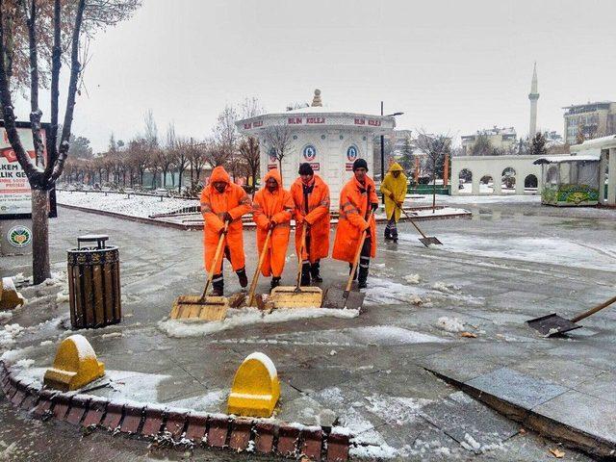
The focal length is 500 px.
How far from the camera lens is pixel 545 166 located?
97.6 feet

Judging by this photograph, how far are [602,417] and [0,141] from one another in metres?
11.2

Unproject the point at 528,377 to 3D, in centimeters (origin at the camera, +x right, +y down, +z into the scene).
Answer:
(172, 114, 386)

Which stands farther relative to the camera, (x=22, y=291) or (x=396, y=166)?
(x=396, y=166)

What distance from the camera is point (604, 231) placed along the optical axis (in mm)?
14695

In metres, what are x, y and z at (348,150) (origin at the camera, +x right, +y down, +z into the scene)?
(1.57, -3.09, 19.09)

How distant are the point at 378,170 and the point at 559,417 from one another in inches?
2800

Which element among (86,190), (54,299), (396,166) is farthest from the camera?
(86,190)

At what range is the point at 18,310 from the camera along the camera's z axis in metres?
6.23

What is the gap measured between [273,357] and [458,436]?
1797 mm

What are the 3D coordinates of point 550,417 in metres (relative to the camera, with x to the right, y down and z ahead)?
(1.56, 1.20, 3.21)

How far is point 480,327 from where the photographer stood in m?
5.25

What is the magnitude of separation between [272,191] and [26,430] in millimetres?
4316

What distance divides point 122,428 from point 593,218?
19843 millimetres

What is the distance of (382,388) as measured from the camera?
3773 millimetres

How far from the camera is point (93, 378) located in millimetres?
3900

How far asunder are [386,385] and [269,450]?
44.9 inches

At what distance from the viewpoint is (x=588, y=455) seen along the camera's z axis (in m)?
2.98

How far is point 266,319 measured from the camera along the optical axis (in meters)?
5.48

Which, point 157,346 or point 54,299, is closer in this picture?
point 157,346

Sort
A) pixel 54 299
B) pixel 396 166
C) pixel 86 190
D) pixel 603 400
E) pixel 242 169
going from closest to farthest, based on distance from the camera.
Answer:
1. pixel 603 400
2. pixel 54 299
3. pixel 396 166
4. pixel 242 169
5. pixel 86 190

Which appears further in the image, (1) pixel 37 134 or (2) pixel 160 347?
(1) pixel 37 134

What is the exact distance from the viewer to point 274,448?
3.09 metres
